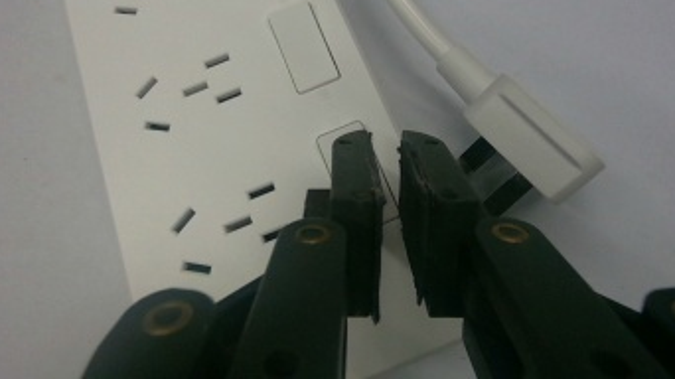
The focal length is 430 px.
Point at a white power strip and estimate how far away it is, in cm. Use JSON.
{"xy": [229, 83], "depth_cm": 13.0}
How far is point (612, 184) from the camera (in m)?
0.135
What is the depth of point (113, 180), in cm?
12.6
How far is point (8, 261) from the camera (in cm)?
14.6
